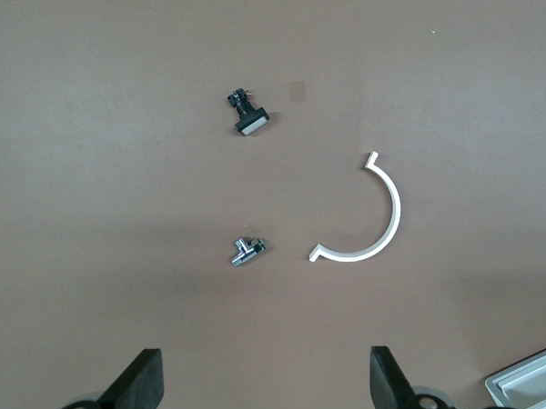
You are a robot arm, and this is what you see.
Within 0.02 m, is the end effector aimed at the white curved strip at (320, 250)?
no

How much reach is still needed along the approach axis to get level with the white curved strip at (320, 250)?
0.395 m

